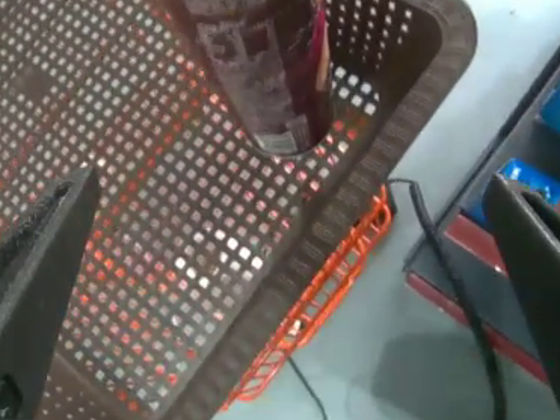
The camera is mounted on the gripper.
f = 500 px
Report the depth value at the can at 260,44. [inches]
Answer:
8.2 inches
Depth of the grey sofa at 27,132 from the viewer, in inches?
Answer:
Not visible
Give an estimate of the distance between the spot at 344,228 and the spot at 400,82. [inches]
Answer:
5.0 inches
